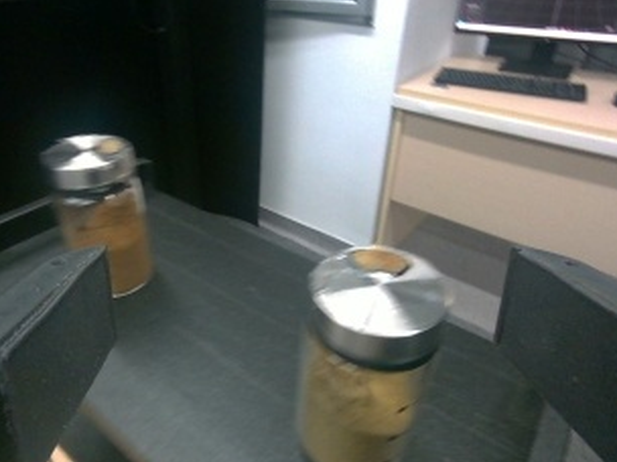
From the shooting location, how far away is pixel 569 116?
135.6 cm

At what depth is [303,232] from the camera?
86.00 inches

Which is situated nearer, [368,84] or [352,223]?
[368,84]

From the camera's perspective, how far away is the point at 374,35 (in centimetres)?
154.6

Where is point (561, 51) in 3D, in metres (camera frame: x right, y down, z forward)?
(0.983, -0.703, 1.827)

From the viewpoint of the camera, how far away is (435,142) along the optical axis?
1.591m

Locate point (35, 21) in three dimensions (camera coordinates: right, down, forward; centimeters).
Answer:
(-64.8, -50.1, 98.9)

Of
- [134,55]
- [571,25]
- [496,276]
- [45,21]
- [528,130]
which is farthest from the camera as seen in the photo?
[496,276]

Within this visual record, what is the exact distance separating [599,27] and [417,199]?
0.795 meters

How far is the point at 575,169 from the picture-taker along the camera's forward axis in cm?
137.7

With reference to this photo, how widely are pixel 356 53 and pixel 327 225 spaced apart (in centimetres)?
77.3

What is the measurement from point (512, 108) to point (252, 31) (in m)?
0.822

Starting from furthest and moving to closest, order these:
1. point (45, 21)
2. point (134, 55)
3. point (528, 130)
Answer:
point (528, 130) > point (134, 55) > point (45, 21)

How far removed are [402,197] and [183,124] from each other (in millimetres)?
891

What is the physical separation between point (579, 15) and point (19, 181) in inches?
71.43

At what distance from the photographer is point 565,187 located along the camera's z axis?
4.652 ft

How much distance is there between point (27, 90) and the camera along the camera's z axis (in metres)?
1.007

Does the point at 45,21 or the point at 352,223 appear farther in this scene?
the point at 352,223

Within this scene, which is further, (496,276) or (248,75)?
(496,276)

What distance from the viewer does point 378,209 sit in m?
1.856

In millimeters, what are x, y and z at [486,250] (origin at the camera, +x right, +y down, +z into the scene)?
(734, 81, 1916)

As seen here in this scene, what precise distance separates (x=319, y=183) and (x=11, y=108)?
124.8 cm

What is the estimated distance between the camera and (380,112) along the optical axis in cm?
166.0
